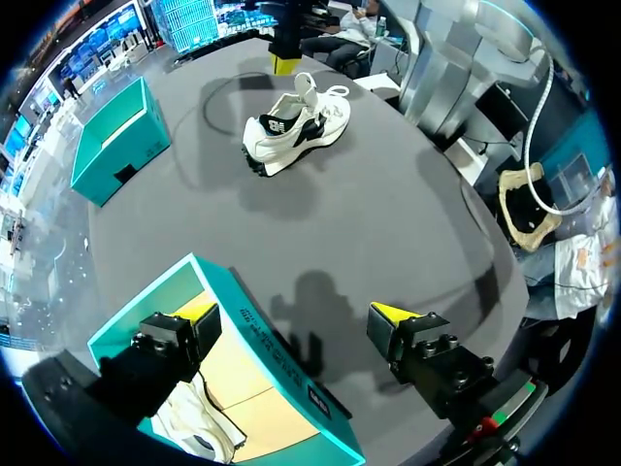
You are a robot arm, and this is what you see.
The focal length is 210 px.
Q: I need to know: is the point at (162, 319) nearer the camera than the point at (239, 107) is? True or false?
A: True.
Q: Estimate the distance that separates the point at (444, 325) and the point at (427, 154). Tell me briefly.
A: They're about 53.0 cm apart.
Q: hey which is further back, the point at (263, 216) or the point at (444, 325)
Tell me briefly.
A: The more distant is the point at (263, 216).
